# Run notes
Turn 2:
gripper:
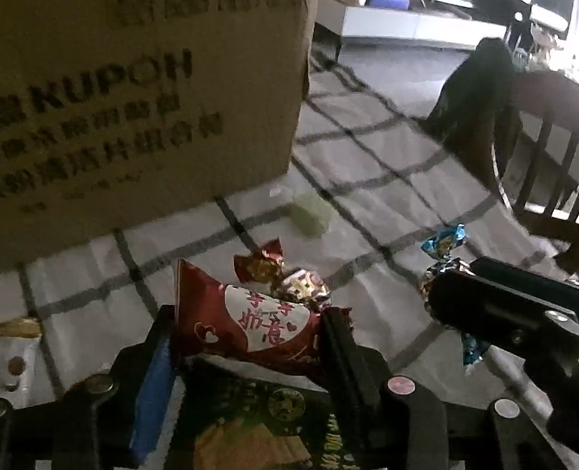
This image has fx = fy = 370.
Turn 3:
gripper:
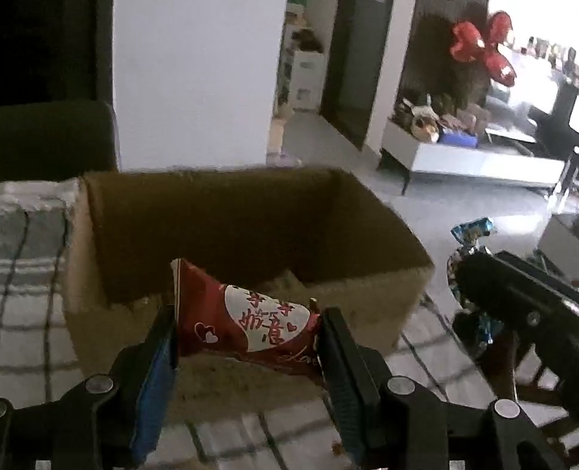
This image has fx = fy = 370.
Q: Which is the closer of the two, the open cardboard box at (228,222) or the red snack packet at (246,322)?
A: the red snack packet
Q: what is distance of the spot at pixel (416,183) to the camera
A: 99.8 inches
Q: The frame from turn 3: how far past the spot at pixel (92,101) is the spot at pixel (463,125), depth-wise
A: 68.5 inches
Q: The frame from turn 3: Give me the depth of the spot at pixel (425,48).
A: 86.4 inches
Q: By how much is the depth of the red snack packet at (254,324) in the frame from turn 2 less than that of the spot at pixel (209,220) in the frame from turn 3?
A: 8.3 inches
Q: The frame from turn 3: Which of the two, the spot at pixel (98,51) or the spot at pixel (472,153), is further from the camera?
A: the spot at pixel (472,153)
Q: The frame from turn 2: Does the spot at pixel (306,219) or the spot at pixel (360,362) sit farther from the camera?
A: the spot at pixel (306,219)
